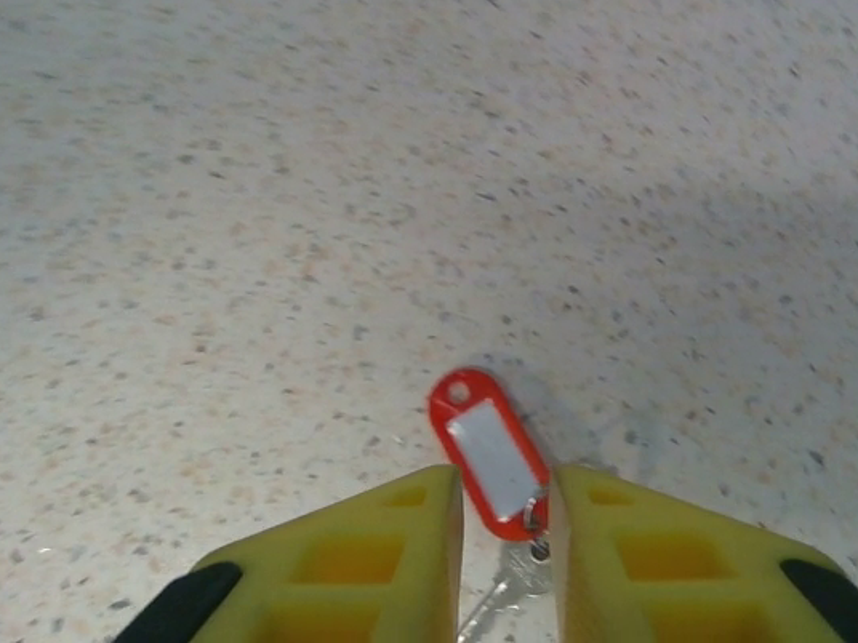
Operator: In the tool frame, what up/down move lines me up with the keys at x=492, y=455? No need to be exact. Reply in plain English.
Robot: The gripper's vertical error to the keys at x=492, y=455, expressed in its own frame, is 5cm down.
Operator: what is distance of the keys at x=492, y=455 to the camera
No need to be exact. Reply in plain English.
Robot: Measured from the camera, the keys at x=492, y=455 are 17cm away.
